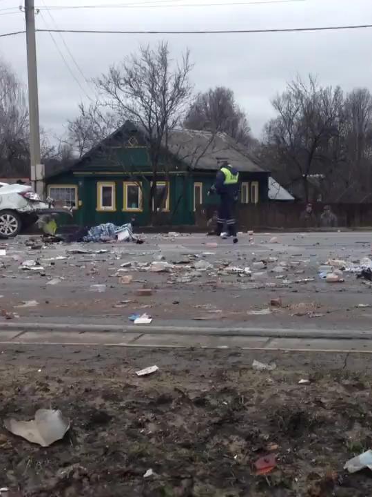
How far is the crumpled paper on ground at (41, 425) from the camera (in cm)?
459.8
